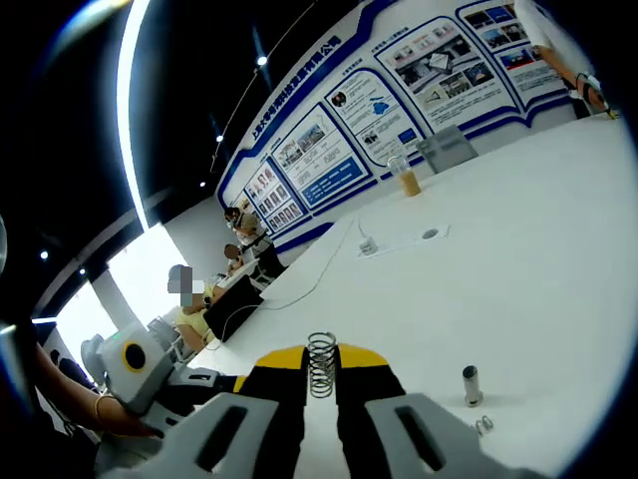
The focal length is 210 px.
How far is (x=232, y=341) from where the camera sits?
1.828 feet

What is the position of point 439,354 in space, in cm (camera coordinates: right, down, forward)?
(12.6, 11.7, 18.1)

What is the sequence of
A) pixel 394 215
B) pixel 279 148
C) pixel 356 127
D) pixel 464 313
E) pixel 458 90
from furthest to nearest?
1. pixel 279 148
2. pixel 356 127
3. pixel 458 90
4. pixel 394 215
5. pixel 464 313

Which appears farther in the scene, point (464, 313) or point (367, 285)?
point (367, 285)

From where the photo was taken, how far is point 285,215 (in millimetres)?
3526

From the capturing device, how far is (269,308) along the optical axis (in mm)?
632

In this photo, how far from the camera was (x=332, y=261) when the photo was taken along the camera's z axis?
67.2 centimetres

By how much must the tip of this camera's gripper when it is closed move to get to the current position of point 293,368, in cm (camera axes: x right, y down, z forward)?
(-1.6, -1.2, -5.0)

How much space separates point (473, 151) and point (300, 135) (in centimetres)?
201.6

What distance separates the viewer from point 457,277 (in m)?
0.26

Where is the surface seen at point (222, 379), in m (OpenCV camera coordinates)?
(-0.090, 0.119, 0.145)

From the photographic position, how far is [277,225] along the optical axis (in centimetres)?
383.4

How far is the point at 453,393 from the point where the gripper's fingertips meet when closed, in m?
0.14

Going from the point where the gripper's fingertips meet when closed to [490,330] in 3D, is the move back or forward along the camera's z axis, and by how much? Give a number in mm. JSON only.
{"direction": "forward", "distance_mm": 30}

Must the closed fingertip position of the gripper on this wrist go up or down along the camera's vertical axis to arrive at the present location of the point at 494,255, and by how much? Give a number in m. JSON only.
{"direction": "up", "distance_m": 0.048}

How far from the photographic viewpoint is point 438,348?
0.619ft

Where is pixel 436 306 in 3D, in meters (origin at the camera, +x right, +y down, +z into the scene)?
(0.153, 0.081, 0.246)

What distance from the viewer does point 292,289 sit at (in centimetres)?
66.5

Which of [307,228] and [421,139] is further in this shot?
[307,228]

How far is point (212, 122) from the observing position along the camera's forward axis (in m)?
2.72

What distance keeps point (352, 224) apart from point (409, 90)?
1580mm

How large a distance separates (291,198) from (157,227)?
3196 millimetres

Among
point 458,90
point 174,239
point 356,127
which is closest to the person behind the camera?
point 458,90

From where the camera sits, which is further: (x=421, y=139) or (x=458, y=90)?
(x=421, y=139)

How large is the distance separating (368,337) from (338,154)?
238.2 centimetres

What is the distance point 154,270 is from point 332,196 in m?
3.89

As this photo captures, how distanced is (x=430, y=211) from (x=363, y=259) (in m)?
0.24
